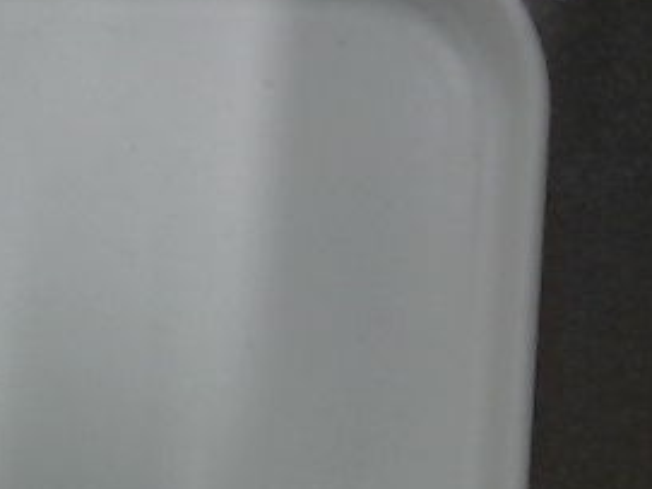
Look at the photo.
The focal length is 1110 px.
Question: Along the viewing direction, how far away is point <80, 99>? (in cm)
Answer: Roughly 19.3 centimetres.

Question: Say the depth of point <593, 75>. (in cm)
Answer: Roughly 18.2 centimetres.

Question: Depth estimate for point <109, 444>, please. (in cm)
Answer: Roughly 18.2 centimetres.

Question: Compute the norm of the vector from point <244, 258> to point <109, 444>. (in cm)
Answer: Roughly 3.8 centimetres.

